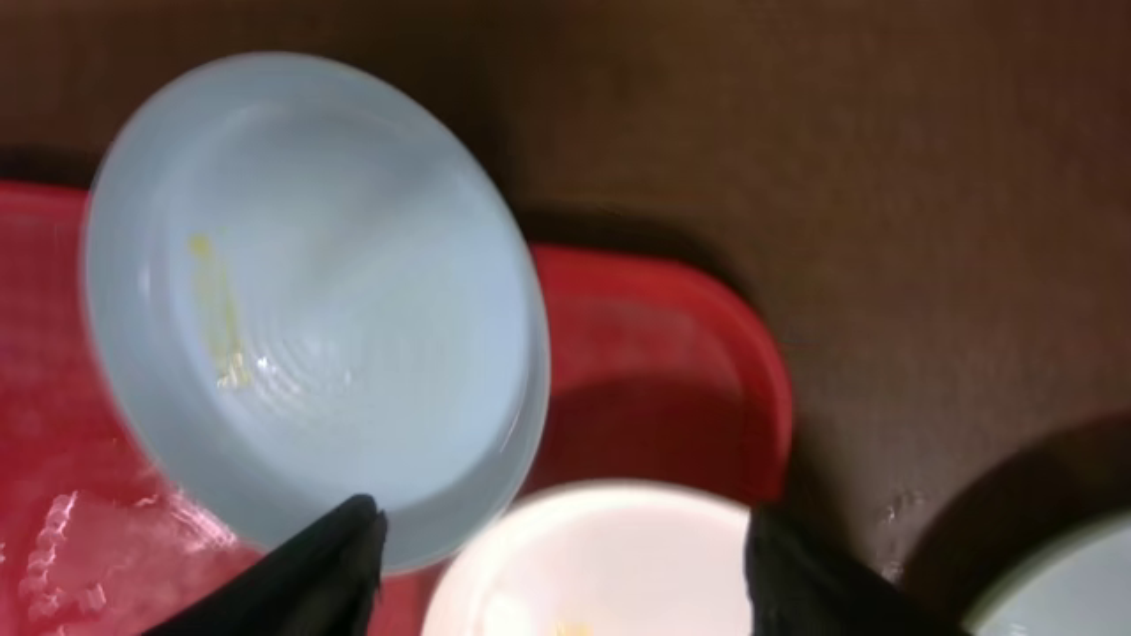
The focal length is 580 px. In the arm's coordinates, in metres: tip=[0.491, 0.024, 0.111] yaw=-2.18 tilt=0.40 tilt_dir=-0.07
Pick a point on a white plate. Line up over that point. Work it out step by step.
White plate: at (315, 310)
Going straight down, the gripper lands at: (630, 387)
Offset right in the picture: about -0.120 m
Offset up in the picture: about 0.026 m
Picture right, in the arm's axes = (cos(yaw), sin(yaw)) = (cos(-2.18), sin(-2.18)) = (-0.572, -0.820)
Picture up, in the arm's axes = (-sin(yaw), cos(yaw)) = (0.820, -0.572)
Move = offset right * picture right + offset up * picture up = -0.120 * (-0.572, -0.820) + 0.026 * (0.820, -0.572) = (0.090, 0.084) m
New position = tip + move = (0.491, 0.024) + (0.090, 0.084) = (0.581, 0.108) m
Length of the move = sqrt(0.090^2 + 0.084^2) = 0.123 m
Lined up before the move (within 0.02 m)? 0.123 >= 0.02, so no
